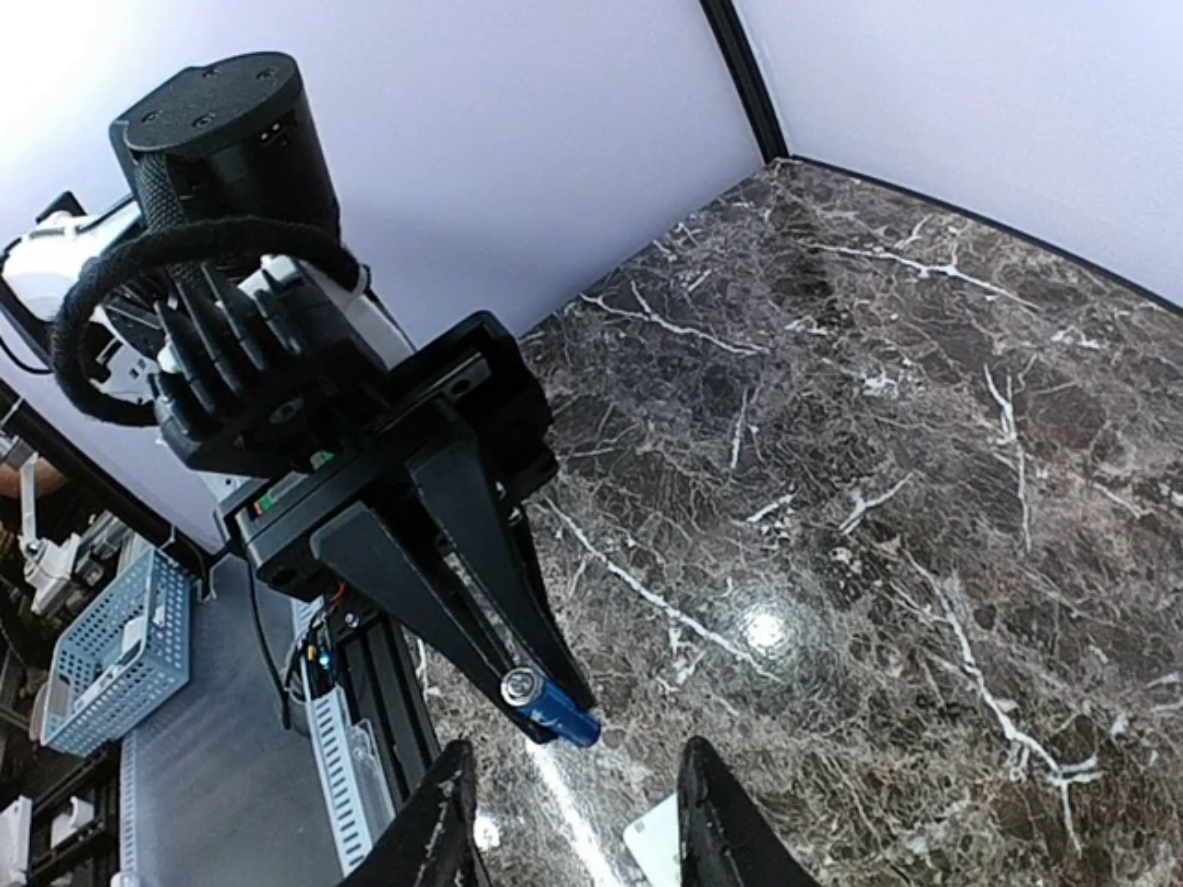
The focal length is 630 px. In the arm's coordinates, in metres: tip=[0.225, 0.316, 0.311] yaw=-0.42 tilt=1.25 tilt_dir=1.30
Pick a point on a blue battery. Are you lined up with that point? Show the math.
Blue battery: pixel (527, 692)
Where the gripper would land if it went straight down: (800, 872)
Offset right in the picture ≈ -0.027 m
Offset up in the picture ≈ 0.028 m
Picture right, in the arm's axes = (cos(yaw), sin(yaw)) = (cos(-0.42), sin(-0.42)) = (0.913, -0.408)
Picture up, in the arm's axes = (-sin(yaw), cos(yaw)) = (0.408, 0.913)
Move = offset right × picture right + offset up × picture up = -0.027 × (0.913, -0.408) + 0.028 × (0.408, 0.913) = (-0.013, 0.037) m
New position = tip + move = (0.225, 0.316) + (-0.013, 0.037) = (0.212, 0.353) m
Length of the move = √((-0.013)² + 0.037²) = 0.039 m
Lined up (within 0.02 m)? 0.039 ≥ 0.02, so no
